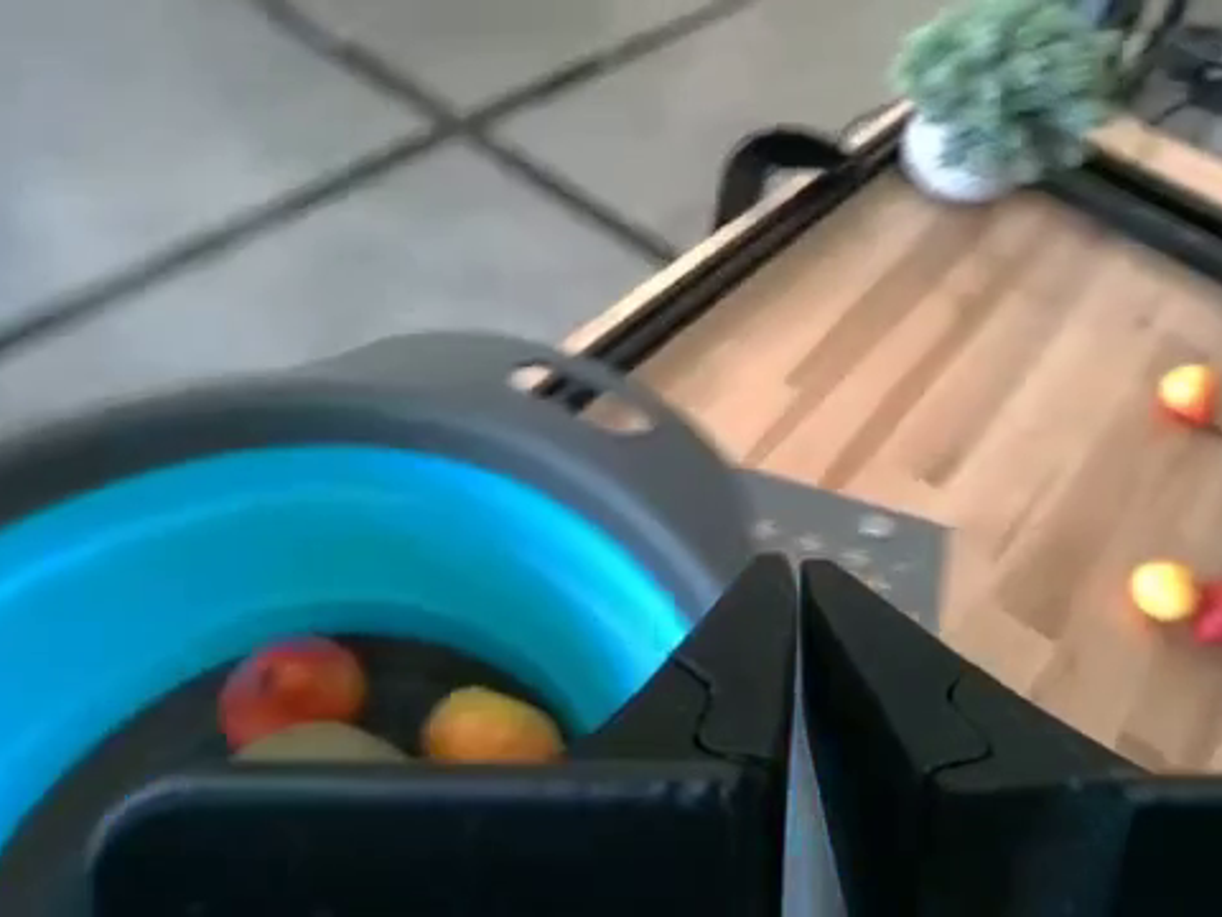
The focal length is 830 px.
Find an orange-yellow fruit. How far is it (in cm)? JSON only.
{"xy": [487, 727], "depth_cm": 19.1}
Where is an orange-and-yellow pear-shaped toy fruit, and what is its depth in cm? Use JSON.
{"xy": [1187, 390], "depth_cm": 52.1}
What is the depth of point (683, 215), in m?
1.968
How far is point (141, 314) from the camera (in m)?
1.540
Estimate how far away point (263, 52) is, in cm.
215.7
